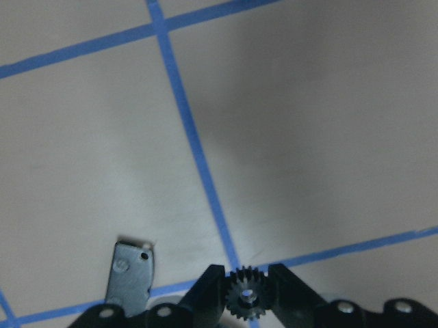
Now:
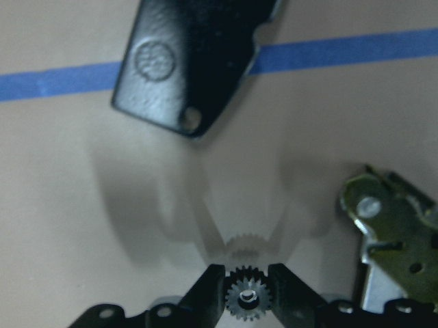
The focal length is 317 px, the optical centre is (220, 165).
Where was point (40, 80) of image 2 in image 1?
[72, 310]
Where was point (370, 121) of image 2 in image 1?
hidden
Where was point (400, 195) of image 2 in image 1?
out of view
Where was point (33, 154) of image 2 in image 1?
out of view
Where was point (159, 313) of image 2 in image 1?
on the gripper
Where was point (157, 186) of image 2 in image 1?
out of view
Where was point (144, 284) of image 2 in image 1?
out of view
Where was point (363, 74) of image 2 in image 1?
hidden
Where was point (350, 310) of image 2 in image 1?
on the gripper
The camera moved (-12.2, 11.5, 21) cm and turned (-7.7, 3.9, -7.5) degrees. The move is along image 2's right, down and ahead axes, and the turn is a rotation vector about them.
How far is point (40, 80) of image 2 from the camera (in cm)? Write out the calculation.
Same point in image 1: (72, 310)
Lens distortion: small
Without the rotation = (72, 310) rotated by (7.7, -3.9, 7.5) degrees = (38, 244)
Parallax in y = 244 - 80 = 164 px
Pixels from centre = 244 - 165 = 79 px
Depth = (focal length × move down - pixels from centre × move ahead) / parallax = (317 × 11.5 - 79 × 21) / 164 = (3645.5 - 1659) / 164 = 1986.5 / 164 = 12.1 cm
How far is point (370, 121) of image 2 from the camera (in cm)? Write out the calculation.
Same point in image 1: hidden, so can't triangulate
Depth by eye ≈ 12.9 cm
